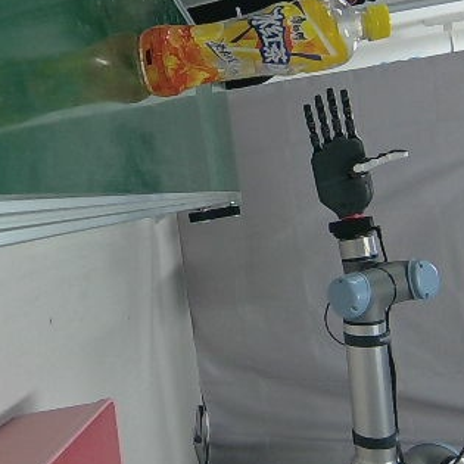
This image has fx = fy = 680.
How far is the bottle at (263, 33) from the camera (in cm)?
61.7
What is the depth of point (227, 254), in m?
1.778
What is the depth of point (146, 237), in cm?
143.6
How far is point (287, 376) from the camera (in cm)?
174.9
